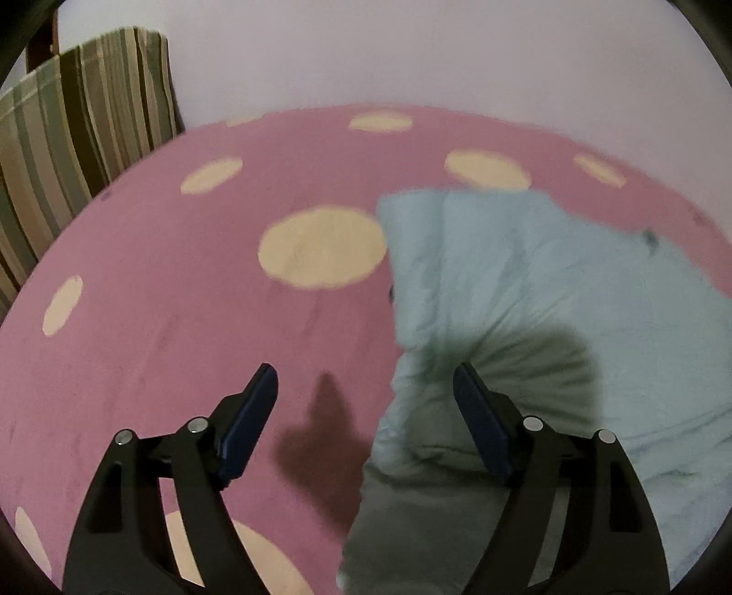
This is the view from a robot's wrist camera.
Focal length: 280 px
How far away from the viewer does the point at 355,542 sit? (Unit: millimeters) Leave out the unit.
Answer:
87
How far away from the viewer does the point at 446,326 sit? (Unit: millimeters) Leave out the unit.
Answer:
141
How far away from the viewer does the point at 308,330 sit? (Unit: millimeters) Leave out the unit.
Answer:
164
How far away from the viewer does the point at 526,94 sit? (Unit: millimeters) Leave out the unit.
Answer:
393
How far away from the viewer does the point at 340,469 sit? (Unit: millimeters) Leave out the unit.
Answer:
114
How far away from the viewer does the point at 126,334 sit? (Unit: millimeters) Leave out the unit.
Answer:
164
